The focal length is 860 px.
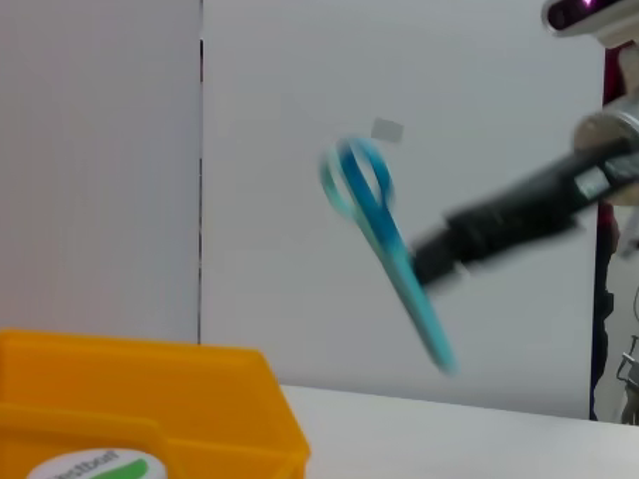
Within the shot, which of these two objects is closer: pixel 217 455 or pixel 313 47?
pixel 217 455

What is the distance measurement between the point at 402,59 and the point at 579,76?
16.7 cm

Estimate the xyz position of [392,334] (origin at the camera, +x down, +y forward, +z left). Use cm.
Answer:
(9.6, 86.6, -7.4)

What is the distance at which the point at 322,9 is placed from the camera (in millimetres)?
840

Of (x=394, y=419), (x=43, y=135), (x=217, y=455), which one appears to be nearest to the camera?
(x=217, y=455)

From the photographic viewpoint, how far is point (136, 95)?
0.78m

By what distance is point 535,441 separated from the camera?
28.77 inches

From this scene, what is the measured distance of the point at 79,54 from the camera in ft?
2.29

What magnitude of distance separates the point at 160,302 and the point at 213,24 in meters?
0.28

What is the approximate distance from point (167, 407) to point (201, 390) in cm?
2.6

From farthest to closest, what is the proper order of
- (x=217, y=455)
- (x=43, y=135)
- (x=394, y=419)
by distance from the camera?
(x=394, y=419) > (x=43, y=135) > (x=217, y=455)

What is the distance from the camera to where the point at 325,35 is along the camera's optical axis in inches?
33.20

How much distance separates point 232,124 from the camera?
877mm

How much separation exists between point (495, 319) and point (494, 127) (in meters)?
0.19

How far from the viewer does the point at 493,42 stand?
0.81m

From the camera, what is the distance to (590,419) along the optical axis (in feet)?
2.73

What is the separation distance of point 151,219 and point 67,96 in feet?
0.55

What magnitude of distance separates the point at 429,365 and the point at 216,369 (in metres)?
0.37

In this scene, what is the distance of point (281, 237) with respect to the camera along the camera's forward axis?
88.1 cm

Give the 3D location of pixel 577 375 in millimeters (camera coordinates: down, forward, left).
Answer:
(131, 826, -249)

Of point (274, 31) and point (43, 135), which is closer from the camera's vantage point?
point (43, 135)

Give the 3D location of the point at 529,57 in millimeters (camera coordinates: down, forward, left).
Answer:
(-172, 798, -198)

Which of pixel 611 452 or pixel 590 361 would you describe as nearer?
pixel 611 452
